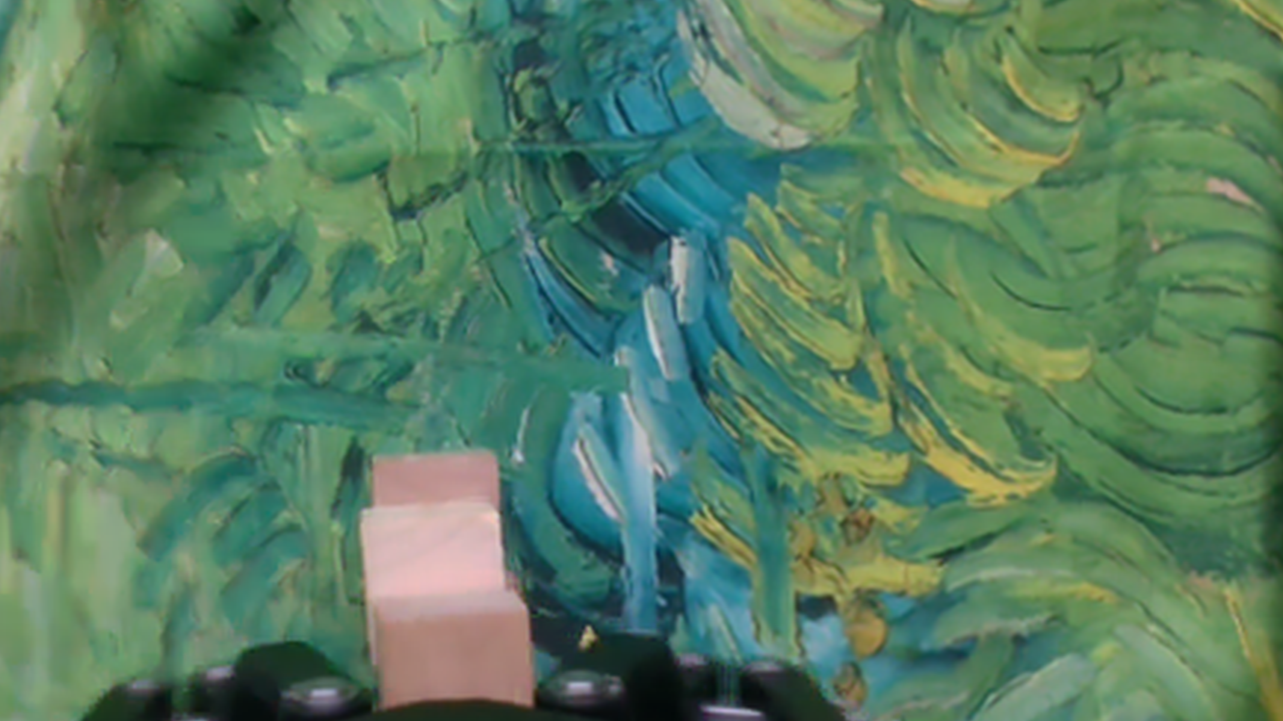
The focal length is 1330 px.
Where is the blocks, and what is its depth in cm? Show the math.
Location: (444, 571)
Opposite edges: (364, 588), (511, 576)
Span in pixels = sqrt((511 - 364)^2 + (588 - 576)^2) = 147 px
True span: about 3.1 cm
Distance = focal length * true span / span in pixels = 1330 * 3.1 / 147 = 28.0 cm
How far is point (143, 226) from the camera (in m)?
0.346
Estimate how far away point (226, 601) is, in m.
0.342
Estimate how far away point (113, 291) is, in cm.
34.5
